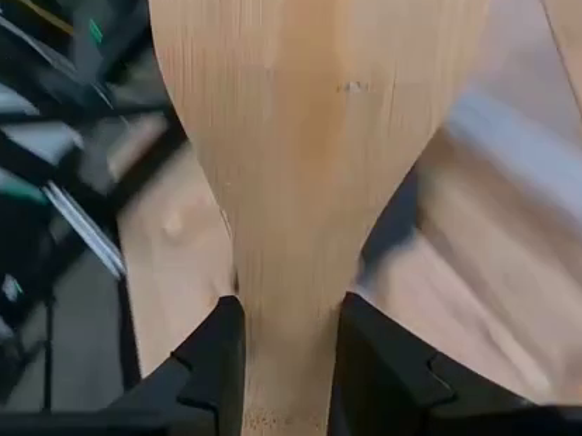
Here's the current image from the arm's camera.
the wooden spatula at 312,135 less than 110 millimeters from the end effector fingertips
Yep.

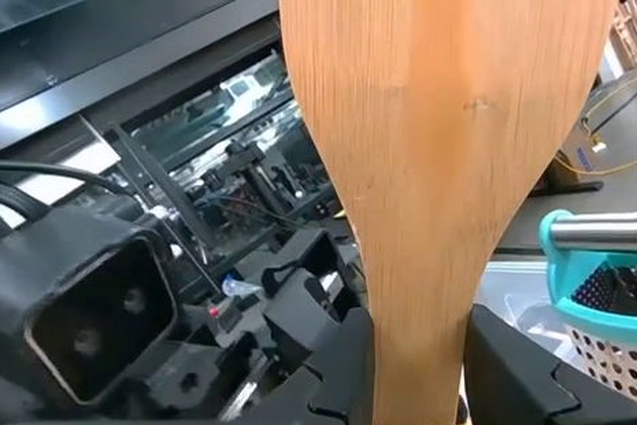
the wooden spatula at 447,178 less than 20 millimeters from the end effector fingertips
Nope.

